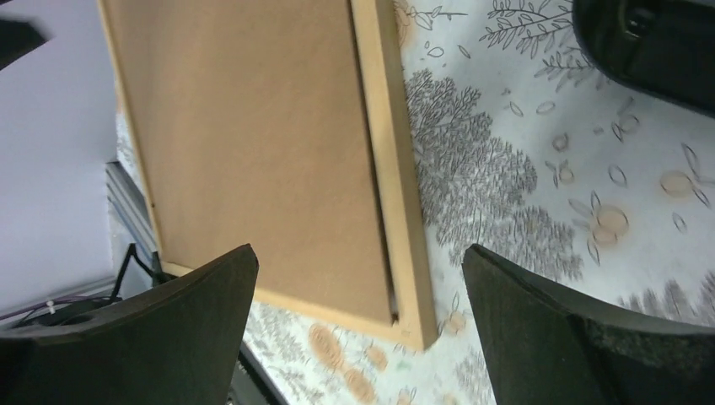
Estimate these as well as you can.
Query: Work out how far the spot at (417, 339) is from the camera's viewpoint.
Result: 20.6 cm
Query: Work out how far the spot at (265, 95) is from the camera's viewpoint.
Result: 25.5 cm
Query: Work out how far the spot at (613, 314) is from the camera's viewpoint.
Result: 7.5 cm
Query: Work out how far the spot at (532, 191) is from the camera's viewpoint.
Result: 16.2 cm
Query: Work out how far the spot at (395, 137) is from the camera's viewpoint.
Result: 18.9 cm
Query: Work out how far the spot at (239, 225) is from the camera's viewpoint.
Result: 31.9 cm
